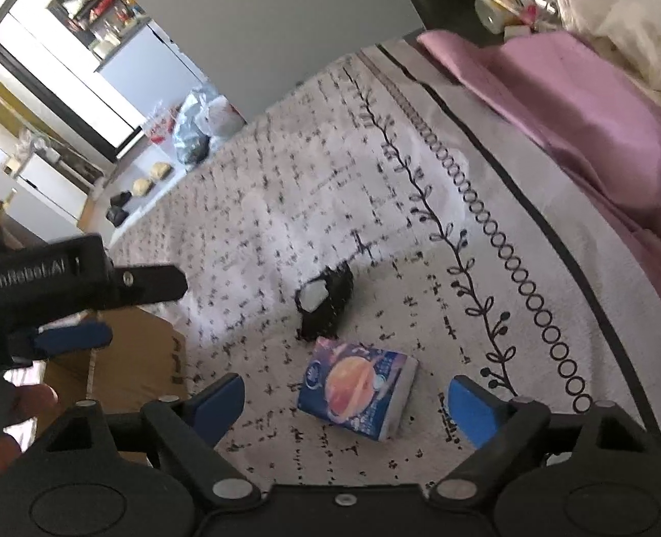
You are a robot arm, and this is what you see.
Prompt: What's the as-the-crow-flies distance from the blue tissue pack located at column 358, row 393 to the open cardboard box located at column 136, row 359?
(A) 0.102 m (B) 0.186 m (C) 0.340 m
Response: B

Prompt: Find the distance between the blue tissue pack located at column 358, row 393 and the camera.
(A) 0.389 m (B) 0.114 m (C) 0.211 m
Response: C

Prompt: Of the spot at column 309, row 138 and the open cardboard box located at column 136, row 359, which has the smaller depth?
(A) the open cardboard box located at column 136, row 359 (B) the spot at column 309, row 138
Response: A

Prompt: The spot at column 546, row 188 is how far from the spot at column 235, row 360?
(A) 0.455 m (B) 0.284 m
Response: B

